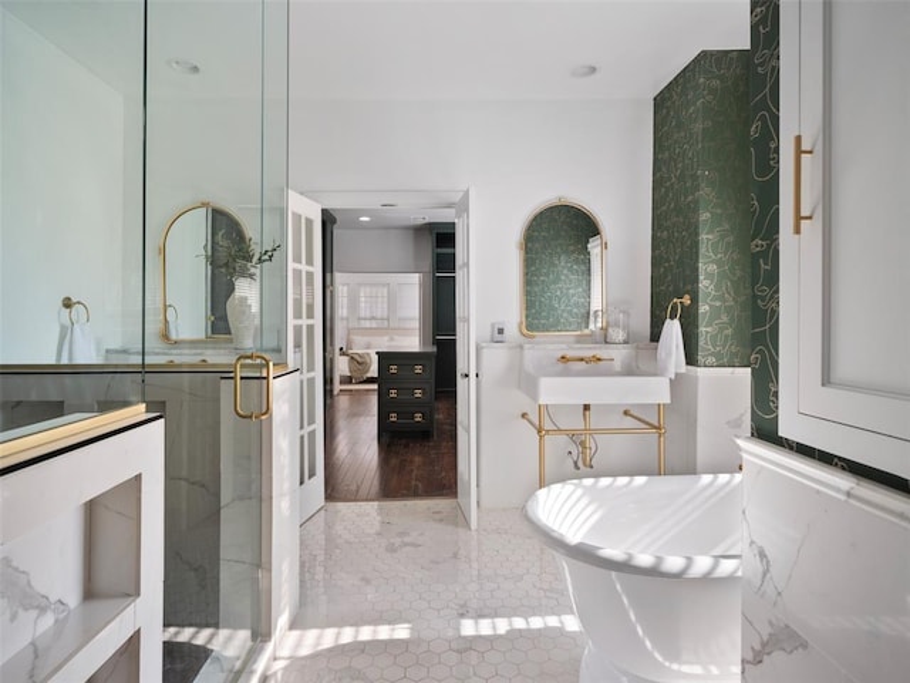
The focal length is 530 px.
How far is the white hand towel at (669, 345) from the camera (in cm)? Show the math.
Endpoints: (667, 318), (672, 379)
Physical size ≈ 32.9 cm
Size in pixels = √((672 - 667)² + (379 - 318)²) = 61 px
Distance = focal length · physical size / size in pixels = 530 · 32.9 / 61 = 285.9 cm
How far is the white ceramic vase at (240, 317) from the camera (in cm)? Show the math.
Endpoints: (242, 277), (242, 348)
Physical size ≈ 21.6 cm
Size in pixels = 348 - 277 = 71 px
Distance = focal length · physical size / size in pixels = 530 · 21.6 / 71 = 161.2 cm
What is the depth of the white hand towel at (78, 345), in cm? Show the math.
Endpoints: (78, 322), (78, 364)
Physical size ≈ 6.7 cm
Size in pixels = 364 - 322 = 42 px
Distance = focal length · physical size / size in pixels = 530 · 6.7 / 42 = 84.5 cm
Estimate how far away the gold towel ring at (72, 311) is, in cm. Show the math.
Endpoints: (62, 308), (89, 308)
Physical size ≈ 4.2 cm
Size in pixels = 89 - 62 = 27 px
Distance = focal length · physical size / size in pixels = 530 · 4.2 / 27 = 82.4 cm
